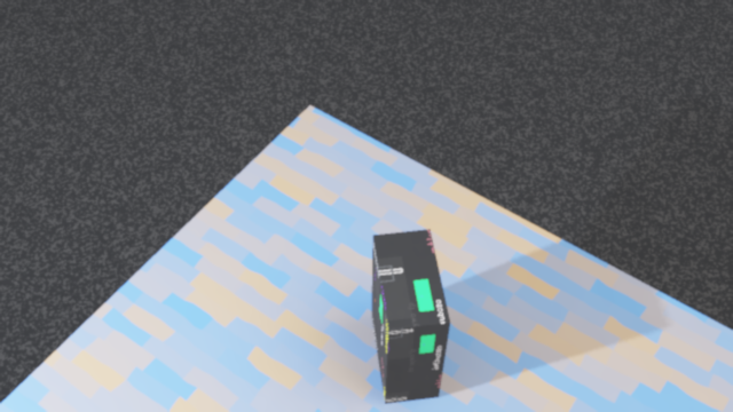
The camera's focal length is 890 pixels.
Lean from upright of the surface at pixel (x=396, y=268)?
~90°.
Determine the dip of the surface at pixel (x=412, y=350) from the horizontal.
~90°.
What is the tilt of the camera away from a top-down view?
~37°.
